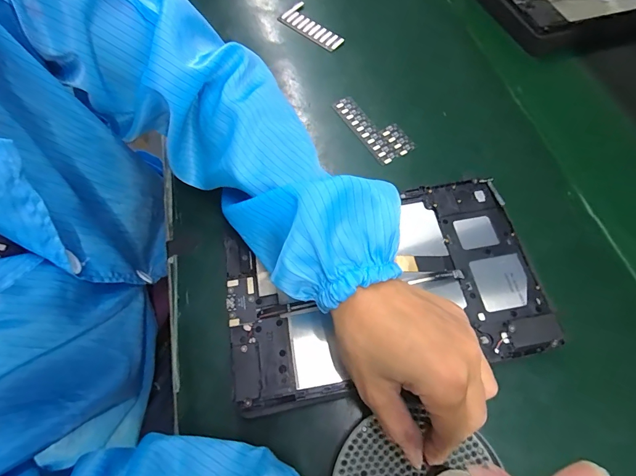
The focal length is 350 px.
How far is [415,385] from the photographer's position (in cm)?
18.3

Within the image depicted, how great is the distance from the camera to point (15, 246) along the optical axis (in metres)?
0.214

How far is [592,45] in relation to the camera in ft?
1.487

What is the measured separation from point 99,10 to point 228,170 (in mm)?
121

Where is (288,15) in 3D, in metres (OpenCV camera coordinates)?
(-0.039, -0.298, 0.463)

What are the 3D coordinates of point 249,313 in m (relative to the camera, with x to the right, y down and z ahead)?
(-0.052, 0.057, 0.268)

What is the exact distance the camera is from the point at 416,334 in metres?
0.189

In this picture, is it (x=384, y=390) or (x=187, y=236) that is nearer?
(x=384, y=390)

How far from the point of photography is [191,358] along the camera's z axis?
284 millimetres

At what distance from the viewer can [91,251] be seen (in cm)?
27.0

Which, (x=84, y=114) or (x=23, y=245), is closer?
(x=23, y=245)

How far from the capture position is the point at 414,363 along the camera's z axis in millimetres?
183

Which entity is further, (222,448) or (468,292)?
(468,292)

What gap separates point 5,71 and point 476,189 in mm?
344

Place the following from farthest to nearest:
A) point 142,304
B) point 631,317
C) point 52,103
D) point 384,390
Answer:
point 142,304 → point 631,317 → point 52,103 → point 384,390

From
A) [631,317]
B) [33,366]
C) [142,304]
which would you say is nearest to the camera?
[33,366]

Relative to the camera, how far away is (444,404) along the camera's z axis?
0.578 feet

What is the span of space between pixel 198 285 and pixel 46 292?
0.354 feet

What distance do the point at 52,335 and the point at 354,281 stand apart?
0.202 meters

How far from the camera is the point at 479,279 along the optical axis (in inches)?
10.73

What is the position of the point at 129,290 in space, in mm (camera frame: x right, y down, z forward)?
(-169, 47, 319)

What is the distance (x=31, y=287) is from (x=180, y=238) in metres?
0.123

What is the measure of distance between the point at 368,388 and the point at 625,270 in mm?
260
